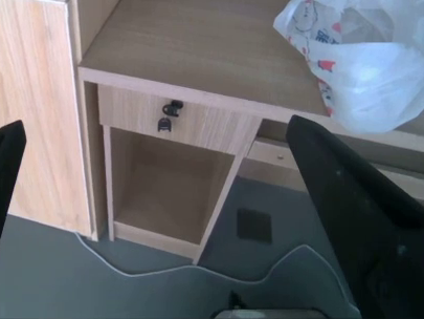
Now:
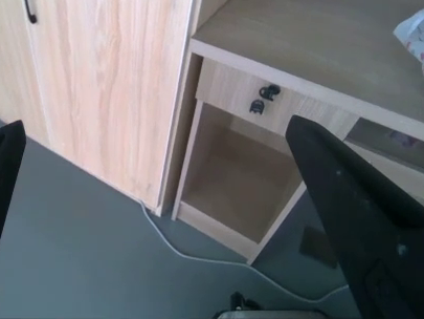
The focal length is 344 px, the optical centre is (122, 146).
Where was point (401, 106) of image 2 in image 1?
[297, 101]
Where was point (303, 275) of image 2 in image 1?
[245, 260]
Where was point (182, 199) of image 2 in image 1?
[115, 220]
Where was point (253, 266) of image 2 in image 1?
[200, 264]
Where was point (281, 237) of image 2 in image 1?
[217, 228]
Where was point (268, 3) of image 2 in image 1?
[152, 10]
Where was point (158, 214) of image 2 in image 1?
[95, 239]
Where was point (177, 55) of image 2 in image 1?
[68, 85]
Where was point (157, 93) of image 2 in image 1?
[59, 127]
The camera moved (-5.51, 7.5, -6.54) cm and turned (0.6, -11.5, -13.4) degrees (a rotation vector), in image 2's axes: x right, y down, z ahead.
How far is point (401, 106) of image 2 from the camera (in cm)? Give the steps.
Match in image 1: (297, 101)
Lens distortion: small
With the camera's turn undone = (297, 101) rotated by (-0.6, 11.5, 13.4) degrees = (401, 155)
Disparity in y = 155 - 106 = 49 px
Pixels from centre = 155 - 146 = 9 px
Depth = (focal length × move down - pixels from centre × move ahead) / disparity = (344 × 7.5 - 9 × (-6.54)) / 49 = (2580 - (-58.86)) / 49 = 2638.86 / 49 = 53.9 cm
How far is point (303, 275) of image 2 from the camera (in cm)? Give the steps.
Match in image 1: (245, 260)
Lens distortion: small
With the camera's turn undone = (245, 260) rotated by (-0.6, 11.5, 13.4) degrees = (295, 311)
Disparity in y = 311 - 275 = 36 px
Pixels from centre = 311 - 146 = 165 px
Depth = (focal length × move down - pixels from centre × move ahead) / disparity = (344 × 7.5 - 165 × (-6.54)) / 36 = (2580 - (-1079.1)) / 36 = 3659.1 / 36 = 101.6 cm
